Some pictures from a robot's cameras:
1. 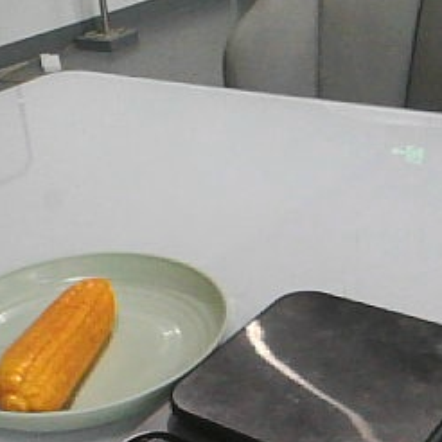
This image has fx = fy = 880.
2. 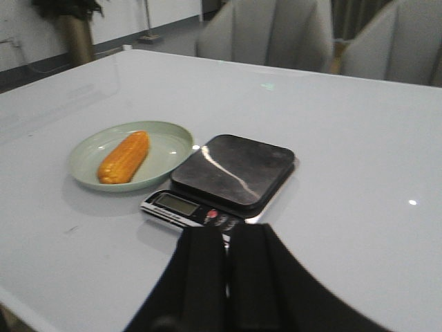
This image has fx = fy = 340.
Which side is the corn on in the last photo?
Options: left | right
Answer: left
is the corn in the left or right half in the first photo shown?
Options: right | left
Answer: left
